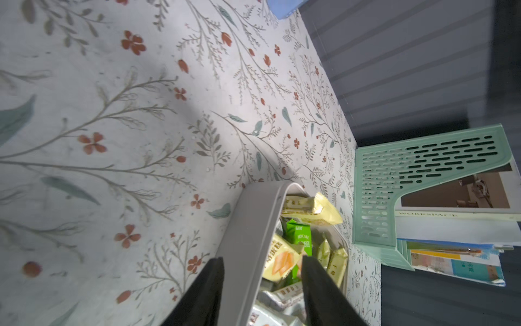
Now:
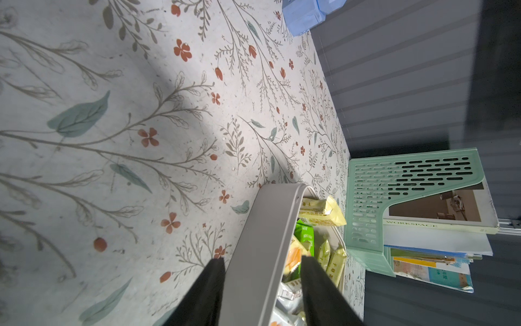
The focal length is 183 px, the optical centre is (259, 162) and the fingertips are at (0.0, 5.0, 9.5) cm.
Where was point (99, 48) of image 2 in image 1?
[18, 46]
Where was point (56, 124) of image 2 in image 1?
out of view
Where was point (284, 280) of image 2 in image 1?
[274, 287]
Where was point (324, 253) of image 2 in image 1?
[324, 254]
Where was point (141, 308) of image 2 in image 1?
out of view
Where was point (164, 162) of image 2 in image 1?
[115, 169]
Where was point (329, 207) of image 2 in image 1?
[318, 205]
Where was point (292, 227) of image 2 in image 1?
[272, 230]
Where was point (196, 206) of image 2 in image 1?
[161, 215]
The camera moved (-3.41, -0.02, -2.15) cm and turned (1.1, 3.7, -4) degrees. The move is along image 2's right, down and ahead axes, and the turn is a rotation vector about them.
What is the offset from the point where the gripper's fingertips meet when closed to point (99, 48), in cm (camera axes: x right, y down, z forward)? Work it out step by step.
In image 1: (18, 46)
Lens distortion: small
Corrected for the turn = (18, 46) rotated by (-1.1, -3.7, 4) degrees = (-4, 22)
Disparity in x = -4 - 99 = -103 px
Pixels from centre = -4 - 259 = -263 px
Depth = (focal length × move right - pixels from centre × move ahead) / disparity = (183 × (-3.41) - (-263) × (-2.15)) / (-103) = (-624.03 - 565.45) / (-103) = -1189.48 / (-103) = 11.5 cm
Right of the camera ≈ -10.1 cm
Down from the camera ≈ -6.7 cm
Offset = (right, down, depth) - fingertips = (-10.1, -6.7, 11.5) - (0.0, 5.0, 9.5) = (-10.1, -11.7, 2.0) cm
Would the fingertips close on that exact spot? no
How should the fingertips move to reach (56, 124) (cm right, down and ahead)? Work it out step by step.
In image 1: out of view, so can't triangulate
Depth by eye ≈ 9.8 cm
Right of the camera = (x - centre x) × depth / focal length = (56 - 259) × 9.8 / 183 = -10.9 cm
Down from the camera = (y - centre y) × depth / focal length = (124 - 162) × 9.8 / 183 = -2.0 cm
Offset = (right, down, depth) - fingertips = (-10.9, -2.0, 9.8) - (0.0, 5.0, 9.5) = (-10.9, -7.0, 0.3) cm
Would the fingertips close on that exact spot? no
